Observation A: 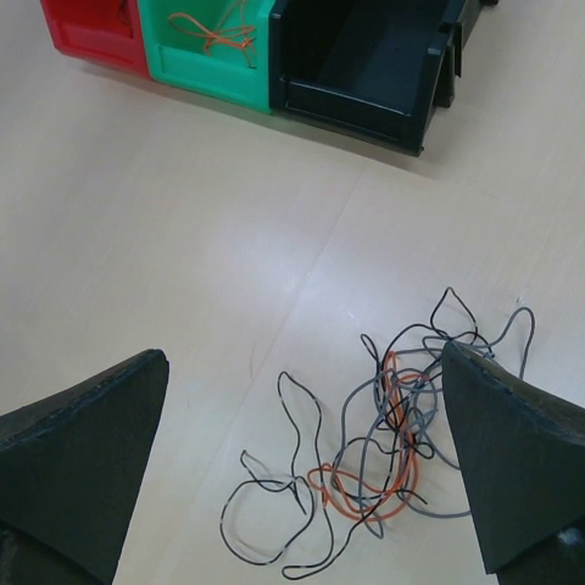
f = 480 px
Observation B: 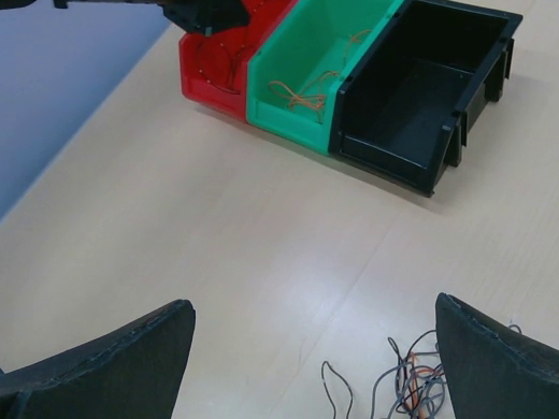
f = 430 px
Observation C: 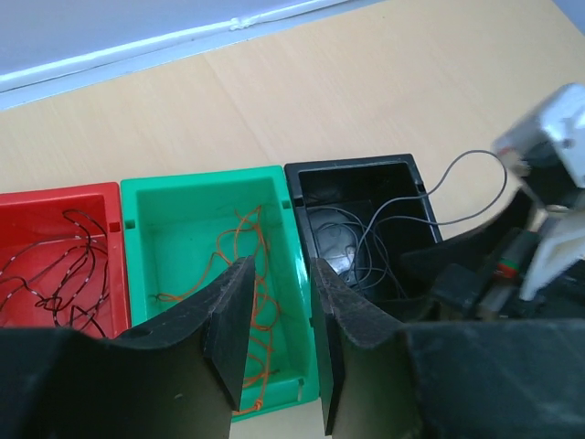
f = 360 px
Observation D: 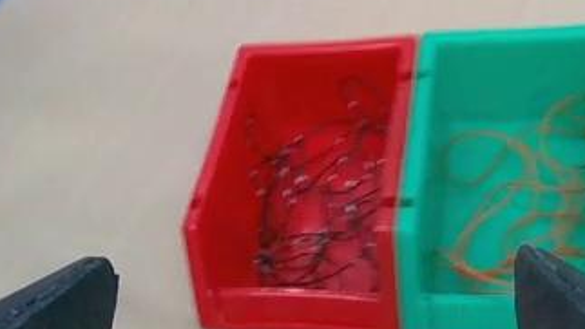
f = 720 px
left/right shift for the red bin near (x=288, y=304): 2.0 centimetres to the left
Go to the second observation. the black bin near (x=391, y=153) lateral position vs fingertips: 6.6 centimetres to the right
